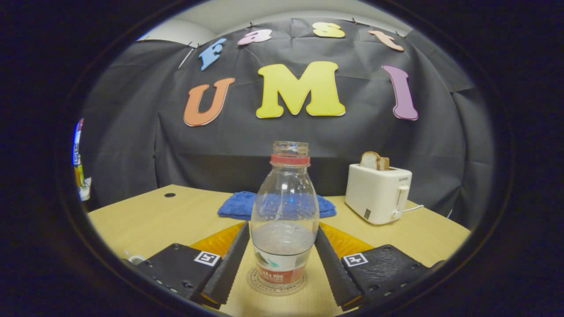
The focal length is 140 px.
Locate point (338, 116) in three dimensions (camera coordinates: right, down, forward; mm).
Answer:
(209, -194, 481)

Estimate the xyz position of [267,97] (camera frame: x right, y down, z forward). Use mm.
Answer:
(-67, -313, 543)

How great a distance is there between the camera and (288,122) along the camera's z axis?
0.533 m

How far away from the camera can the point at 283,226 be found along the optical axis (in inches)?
3.81

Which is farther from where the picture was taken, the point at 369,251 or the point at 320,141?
the point at 320,141

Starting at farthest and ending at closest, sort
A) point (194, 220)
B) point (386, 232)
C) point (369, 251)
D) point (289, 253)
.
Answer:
point (194, 220), point (386, 232), point (289, 253), point (369, 251)

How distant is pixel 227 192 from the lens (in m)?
0.630

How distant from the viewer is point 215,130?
0.607 m

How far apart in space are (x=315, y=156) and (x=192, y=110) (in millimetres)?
726

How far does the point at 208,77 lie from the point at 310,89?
0.644m

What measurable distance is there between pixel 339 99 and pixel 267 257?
0.576 m

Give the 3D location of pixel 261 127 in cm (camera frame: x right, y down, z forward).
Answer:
(-8.8, -15.9, 55.9)

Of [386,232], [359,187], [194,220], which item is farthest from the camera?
[359,187]

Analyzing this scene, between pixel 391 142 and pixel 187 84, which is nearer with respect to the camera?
pixel 391 142

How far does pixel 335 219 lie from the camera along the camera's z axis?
36.0 cm

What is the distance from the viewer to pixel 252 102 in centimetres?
56.5

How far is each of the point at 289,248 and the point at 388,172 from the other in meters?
0.326

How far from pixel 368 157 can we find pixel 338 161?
12.9cm

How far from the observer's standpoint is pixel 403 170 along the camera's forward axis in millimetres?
285

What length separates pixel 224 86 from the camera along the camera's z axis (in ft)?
1.974

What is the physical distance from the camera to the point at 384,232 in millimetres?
243

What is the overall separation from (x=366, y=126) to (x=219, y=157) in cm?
64.5
